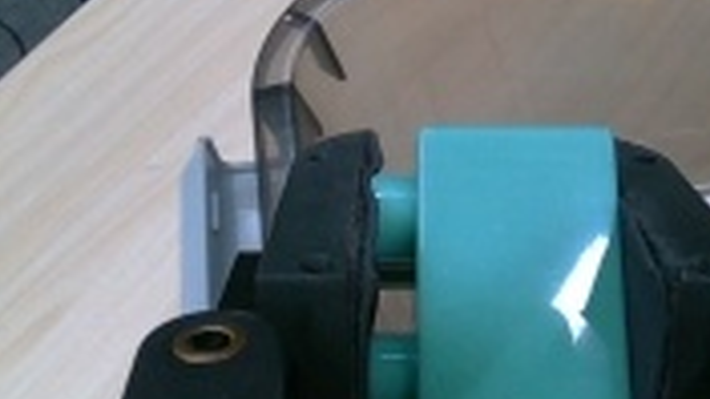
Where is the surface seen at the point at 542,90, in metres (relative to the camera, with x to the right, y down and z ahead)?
(0.056, -0.033, 0.258)

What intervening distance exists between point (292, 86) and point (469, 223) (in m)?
0.122

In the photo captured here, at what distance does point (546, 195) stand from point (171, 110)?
305 millimetres

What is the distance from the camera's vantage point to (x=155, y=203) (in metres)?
0.357

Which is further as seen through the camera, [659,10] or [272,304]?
[659,10]

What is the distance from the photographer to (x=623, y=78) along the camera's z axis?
0.841 ft

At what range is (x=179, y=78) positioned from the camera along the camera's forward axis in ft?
1.266

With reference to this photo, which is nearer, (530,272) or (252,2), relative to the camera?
(530,272)

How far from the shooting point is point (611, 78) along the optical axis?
0.840 feet

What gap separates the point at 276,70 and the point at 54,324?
0.596 ft

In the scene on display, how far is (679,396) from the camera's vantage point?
0.253 feet

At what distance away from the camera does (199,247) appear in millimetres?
204

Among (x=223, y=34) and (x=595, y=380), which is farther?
(x=223, y=34)

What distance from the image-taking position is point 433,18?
0.226 meters

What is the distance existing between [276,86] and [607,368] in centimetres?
13.5

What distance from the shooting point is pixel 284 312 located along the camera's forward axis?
7.8cm

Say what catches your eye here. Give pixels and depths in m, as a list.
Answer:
- teal toy brick (518, 296): 0.089 m

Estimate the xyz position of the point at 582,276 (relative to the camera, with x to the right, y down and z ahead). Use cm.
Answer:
(2.3, 0.8, 8.9)
